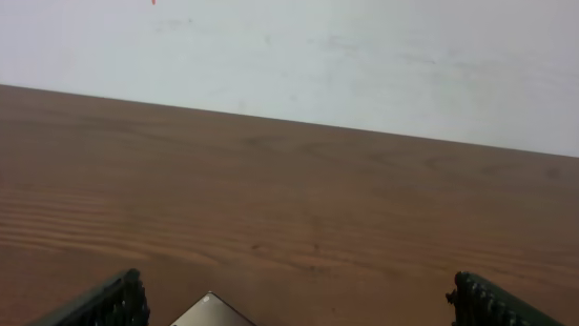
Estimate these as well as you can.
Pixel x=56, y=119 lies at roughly 51.9 cm from the camera.
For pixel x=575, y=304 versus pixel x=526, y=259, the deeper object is pixel x=526, y=259.
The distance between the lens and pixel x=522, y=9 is 53.9 cm.
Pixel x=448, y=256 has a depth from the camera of 36.4 cm.
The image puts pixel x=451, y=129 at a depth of 64.3 cm.
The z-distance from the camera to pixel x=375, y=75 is 59.0 cm.
